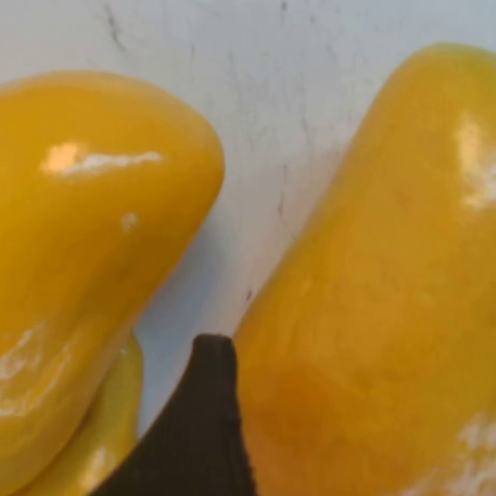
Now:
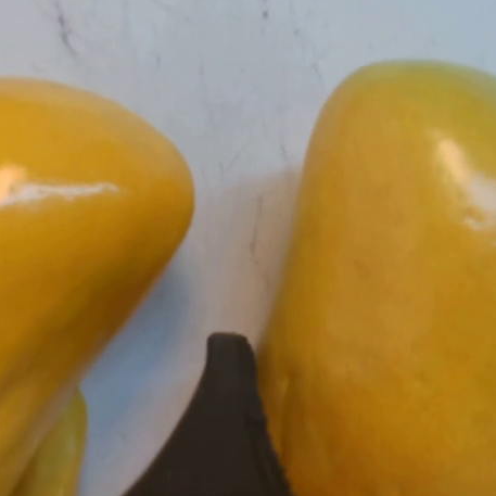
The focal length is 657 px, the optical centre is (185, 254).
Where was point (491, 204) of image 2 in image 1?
[465, 152]
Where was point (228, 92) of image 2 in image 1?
[254, 75]
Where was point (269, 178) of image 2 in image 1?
[292, 148]
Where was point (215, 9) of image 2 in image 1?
[241, 3]
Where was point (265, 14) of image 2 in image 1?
[284, 6]
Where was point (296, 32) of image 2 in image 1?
[312, 19]
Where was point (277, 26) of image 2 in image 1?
[295, 15]
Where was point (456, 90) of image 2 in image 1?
[438, 61]
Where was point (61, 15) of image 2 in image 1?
[110, 16]
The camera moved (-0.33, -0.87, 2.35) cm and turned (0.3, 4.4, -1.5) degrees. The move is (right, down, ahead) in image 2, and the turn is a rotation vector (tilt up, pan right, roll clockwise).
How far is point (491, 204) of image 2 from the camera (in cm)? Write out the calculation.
In image 1: (465, 152)
Lens distortion: small
Without the rotation = (465, 152) rotated by (-0.3, -4.4, 1.5) degrees = (409, 165)
Shift in x = 409 − 491 = -82 px
Pixels from centre = 409 − 185 = 224 px
Depth = (focal length × move right − pixels from centre × move ahead) / shift = (657 × (-0.33) − 224 × 2.35) / (-82) = (-216.81 − 526.4) / (-82) = -743.21 / (-82) = 9.1 cm
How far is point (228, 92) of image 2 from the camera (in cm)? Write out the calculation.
In image 1: (254, 75)
Lens distortion: small
Without the rotation = (254, 75) rotated by (-0.3, -4.4, 1.5) degrees = (208, 81)
Shift in x = 208 − 228 = -20 px
Pixels from centre = 208 − 185 = 23 px
Depth = (focal length × move right − pixels from centre × move ahead) / shift = (657 × (-0.33) − 23 × 2.35) / (-20) = (-216.81 − 54.05) / (-20) = -270.86 / (-20) = 13.5 cm
